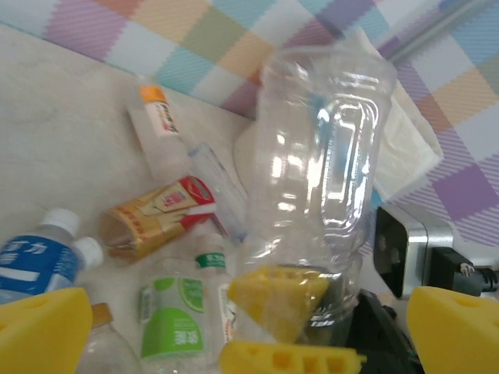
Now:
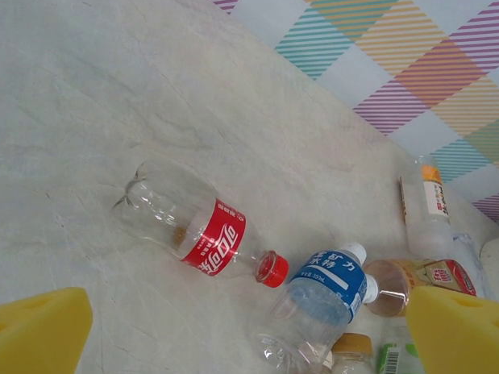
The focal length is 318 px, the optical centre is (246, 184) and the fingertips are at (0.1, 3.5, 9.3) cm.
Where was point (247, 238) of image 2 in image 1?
out of view
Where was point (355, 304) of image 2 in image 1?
[55, 287]
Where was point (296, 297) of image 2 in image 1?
out of view
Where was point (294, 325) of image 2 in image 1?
out of view
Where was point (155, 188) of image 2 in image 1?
out of view
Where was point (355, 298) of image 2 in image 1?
[52, 282]
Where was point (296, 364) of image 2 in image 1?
out of view
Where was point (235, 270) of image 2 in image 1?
out of view
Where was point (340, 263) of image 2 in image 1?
[25, 250]
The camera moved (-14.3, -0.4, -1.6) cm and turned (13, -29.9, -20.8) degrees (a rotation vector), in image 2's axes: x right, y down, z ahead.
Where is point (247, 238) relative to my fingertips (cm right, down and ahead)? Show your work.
In image 1: out of view, so can't triangulate
Estimated depth: about 32.3 cm
Right of the camera = (x - centre x) * depth / focal length = (247 - 246) * 32.3 / 318 = 0.1 cm
Down from the camera = (y - centre y) * depth / focal length = (238 - 184) * 32.3 / 318 = 5.5 cm
From the fingertips = (right, down, depth) - fingertips = (0.1, 5.5, 32.3) - (0.1, 3.5, 9.3) = (0.0, 2.0, 23.0) cm
Between the fingers? no
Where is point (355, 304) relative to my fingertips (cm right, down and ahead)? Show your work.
In image 1: (55, 287)
Lens distortion: small
Without the rotation = (55, 287) rotated by (-13, 29.9, 20.8) degrees = (198, 306)
Disparity in x = 198 - 355 = -157 px
Pixels from centre = 198 - 246 = -48 px
Depth = (focal length * move right - pixels from centre * move ahead) / disparity = (318 * (-14.3) - (-48) * (-1.6)) / (-157) = (-4547.4 - 76.8) / (-157) = -4624.2 / (-157) = 29.5 cm
Right of the camera = (x - centre x) * depth / focal length = (355 - 246) * 29.5 / 318 = 10.1 cm
Down from the camera = (y - centre y) * depth / focal length = (304 - 184) * 29.5 / 318 = 11.1 cm
From the fingertips = (right, down, depth) - fingertips = (10.1, 11.1, 29.5) - (0.1, 3.5, 9.3) = (10.0, 7.6, 20.2) cm
Between the fingers? no
